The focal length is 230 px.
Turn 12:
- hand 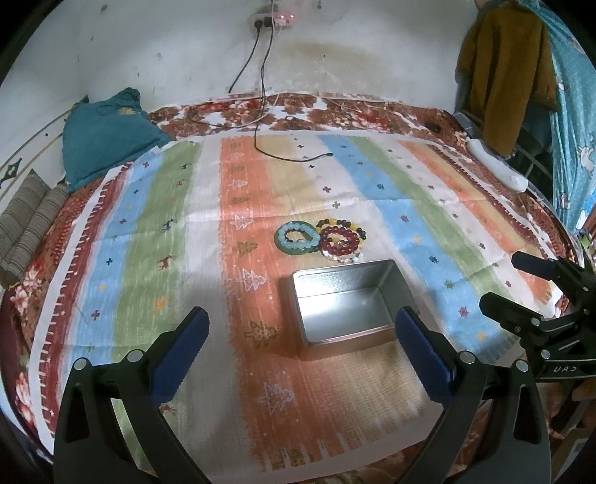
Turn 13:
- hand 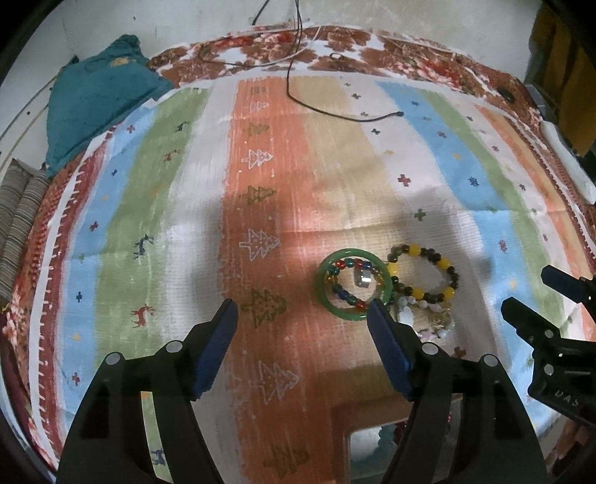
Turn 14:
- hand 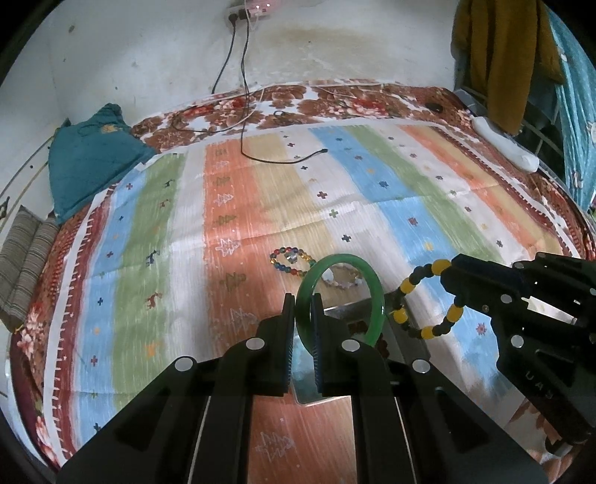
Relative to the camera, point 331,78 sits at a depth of 0.837 m.
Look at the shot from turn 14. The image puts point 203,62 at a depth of 0.642 m.
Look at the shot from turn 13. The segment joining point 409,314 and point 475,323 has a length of 0.092 m.
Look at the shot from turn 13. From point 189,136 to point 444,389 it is 0.413 m.
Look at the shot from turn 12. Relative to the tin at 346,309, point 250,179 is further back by 0.198 m.
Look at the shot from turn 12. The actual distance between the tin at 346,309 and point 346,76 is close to 1.079 m.
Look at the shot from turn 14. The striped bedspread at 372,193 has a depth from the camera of 0.438 m.
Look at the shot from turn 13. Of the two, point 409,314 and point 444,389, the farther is point 409,314.
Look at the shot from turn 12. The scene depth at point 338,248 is 0.382 m.
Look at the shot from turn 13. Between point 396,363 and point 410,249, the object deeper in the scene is point 410,249.
